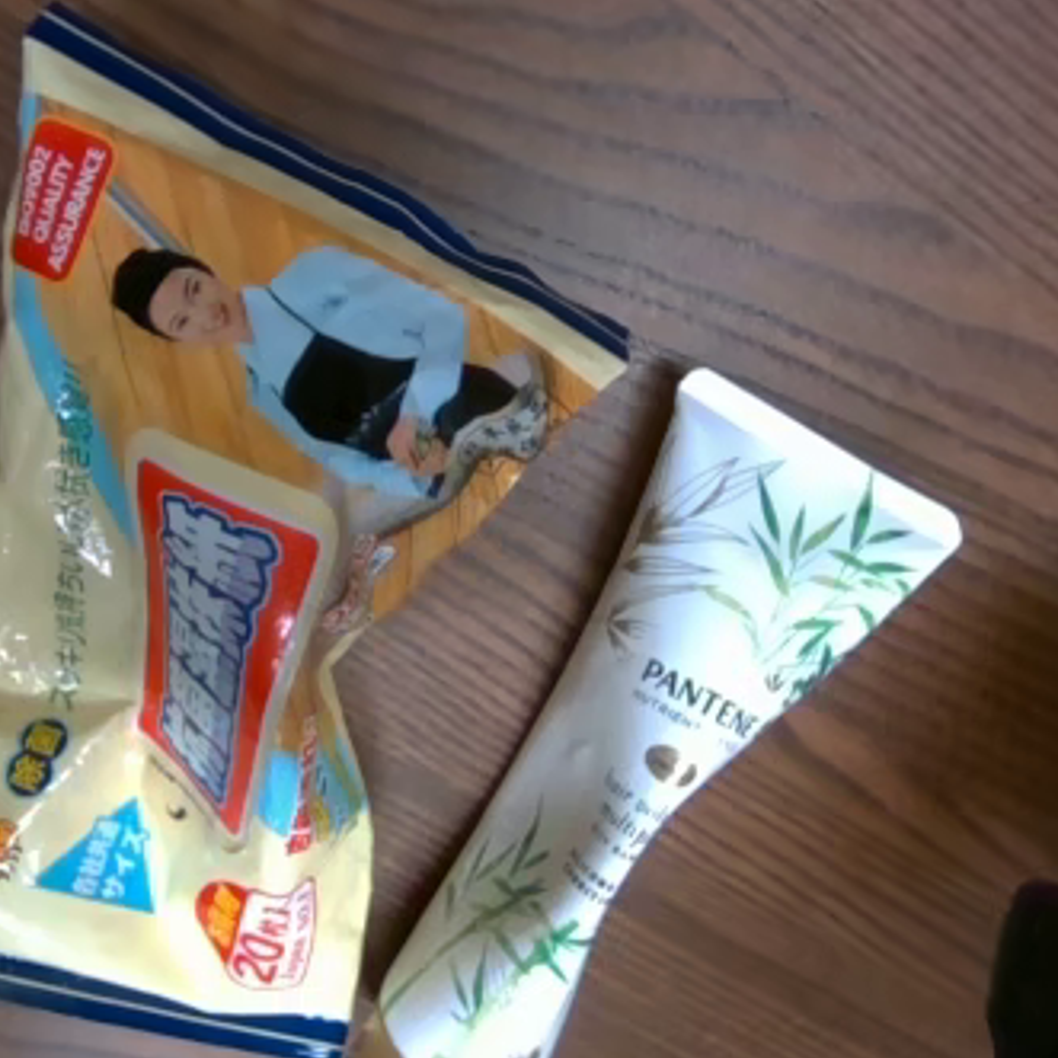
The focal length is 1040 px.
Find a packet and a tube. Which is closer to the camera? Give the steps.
Packet: at (292, 378), depth ~ 20.1 cm
Tube: at (784, 541), depth ~ 24.1 cm
Compare the depths: 20.1 < 24.1
Closer to the camera: packet
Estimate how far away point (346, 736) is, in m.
0.27
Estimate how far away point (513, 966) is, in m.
0.25
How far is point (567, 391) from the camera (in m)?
0.22
